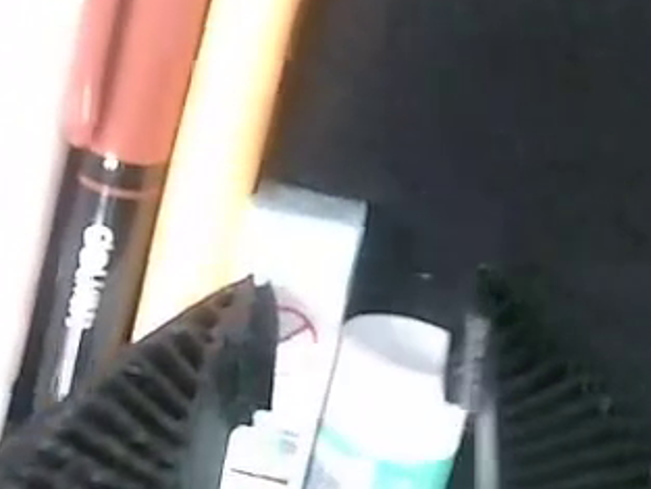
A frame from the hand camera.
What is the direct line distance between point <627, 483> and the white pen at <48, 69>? About 3.3 in
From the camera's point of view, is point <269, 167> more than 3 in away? Yes
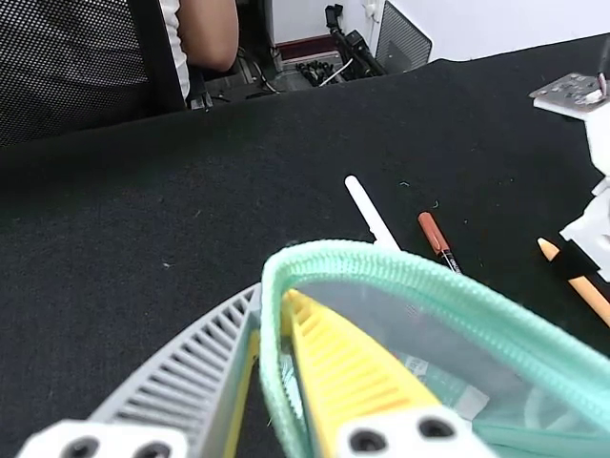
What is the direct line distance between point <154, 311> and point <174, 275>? About 1.1 in
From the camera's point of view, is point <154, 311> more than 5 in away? Yes
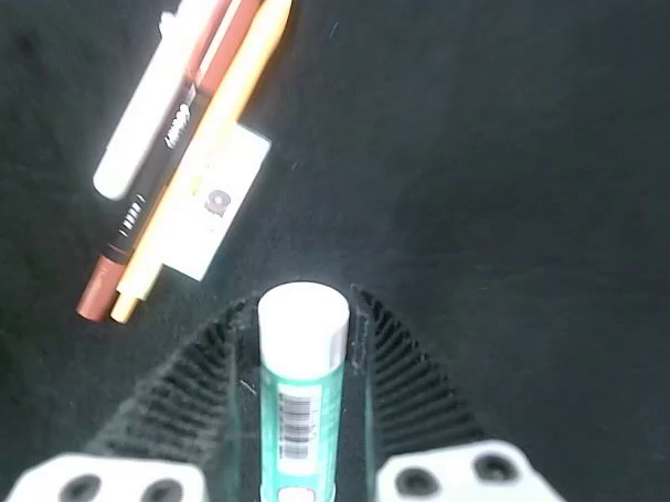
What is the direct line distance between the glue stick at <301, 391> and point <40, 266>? About 5.6 in
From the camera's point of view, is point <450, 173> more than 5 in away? Yes
